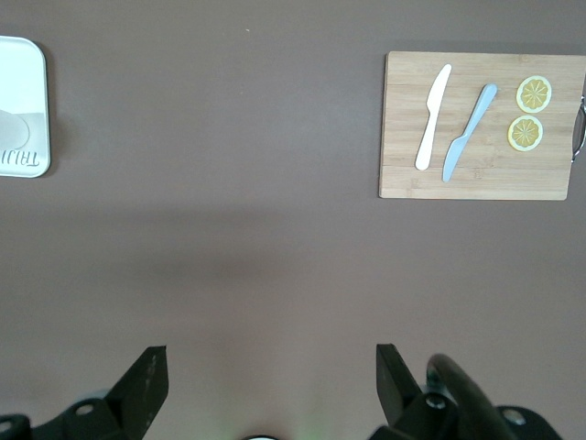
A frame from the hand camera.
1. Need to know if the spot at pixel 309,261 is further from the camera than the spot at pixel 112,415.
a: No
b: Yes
b
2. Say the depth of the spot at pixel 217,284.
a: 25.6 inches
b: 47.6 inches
a
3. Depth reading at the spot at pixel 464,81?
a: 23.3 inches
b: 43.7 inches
a
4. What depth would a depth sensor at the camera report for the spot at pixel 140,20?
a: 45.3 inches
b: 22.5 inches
b
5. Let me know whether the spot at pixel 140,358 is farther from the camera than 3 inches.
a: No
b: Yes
b
